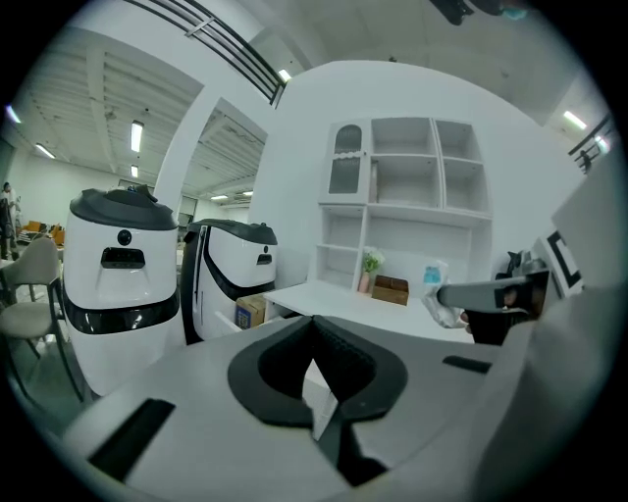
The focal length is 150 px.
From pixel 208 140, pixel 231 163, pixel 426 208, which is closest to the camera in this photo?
pixel 426 208

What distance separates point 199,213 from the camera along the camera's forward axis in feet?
13.122

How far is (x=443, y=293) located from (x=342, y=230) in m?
0.946

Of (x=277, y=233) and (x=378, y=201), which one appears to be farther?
(x=277, y=233)

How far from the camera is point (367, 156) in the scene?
767 millimetres

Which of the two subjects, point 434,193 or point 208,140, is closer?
point 434,193

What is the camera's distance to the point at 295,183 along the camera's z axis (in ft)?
4.233

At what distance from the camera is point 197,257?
2.711 feet

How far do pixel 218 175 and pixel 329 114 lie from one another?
346.8 cm

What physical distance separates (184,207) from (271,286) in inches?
195.70

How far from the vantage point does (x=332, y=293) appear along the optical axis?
75.4cm

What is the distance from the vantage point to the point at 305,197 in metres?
1.226

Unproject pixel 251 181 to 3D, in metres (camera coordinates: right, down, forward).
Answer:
(-1.497, -1.625, 3.332)

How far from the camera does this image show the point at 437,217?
0.673m

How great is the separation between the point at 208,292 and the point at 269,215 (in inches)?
35.49

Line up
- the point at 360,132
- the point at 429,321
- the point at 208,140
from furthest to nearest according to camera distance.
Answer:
1. the point at 208,140
2. the point at 360,132
3. the point at 429,321

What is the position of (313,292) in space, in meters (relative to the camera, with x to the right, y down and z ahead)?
(0.006, 0.229, 0.728)

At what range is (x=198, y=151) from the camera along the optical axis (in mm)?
2187

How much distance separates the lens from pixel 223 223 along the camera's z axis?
847mm

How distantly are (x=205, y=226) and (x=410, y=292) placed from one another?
138.3cm

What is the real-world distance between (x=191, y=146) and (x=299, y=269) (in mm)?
1430

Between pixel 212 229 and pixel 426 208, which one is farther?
pixel 212 229

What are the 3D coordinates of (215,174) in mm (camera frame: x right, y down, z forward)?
(-2498, -1900, 3188)
